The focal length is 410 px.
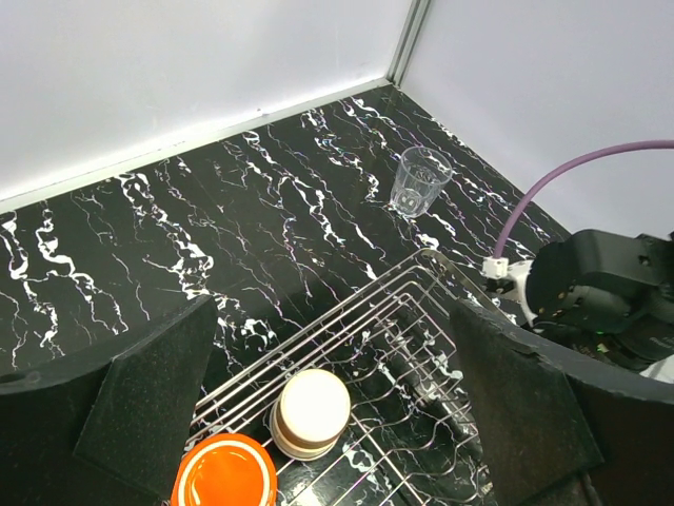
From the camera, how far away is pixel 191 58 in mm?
595

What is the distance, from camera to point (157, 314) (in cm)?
50.6

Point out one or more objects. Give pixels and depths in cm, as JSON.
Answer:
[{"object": "cream cup", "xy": [313, 411], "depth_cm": 36.9}]

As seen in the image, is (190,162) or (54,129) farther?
(190,162)

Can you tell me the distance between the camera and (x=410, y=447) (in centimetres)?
47.9

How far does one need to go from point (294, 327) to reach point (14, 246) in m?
0.37

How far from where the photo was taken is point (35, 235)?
0.53 m

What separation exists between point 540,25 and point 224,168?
0.58m

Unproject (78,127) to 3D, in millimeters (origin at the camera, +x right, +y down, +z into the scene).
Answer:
(-356, -178, 556)

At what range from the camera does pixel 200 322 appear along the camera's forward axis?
13.1cm

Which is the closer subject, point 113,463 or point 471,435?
point 113,463

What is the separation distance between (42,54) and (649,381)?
2.022 feet

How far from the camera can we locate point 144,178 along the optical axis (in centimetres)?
62.0

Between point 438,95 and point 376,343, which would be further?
point 438,95

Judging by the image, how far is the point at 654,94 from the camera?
60.9cm

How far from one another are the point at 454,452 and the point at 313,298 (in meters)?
0.26

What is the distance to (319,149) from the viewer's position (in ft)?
2.42

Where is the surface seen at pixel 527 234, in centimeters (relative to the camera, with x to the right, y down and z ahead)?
(33.4, -4.0, 72.4)
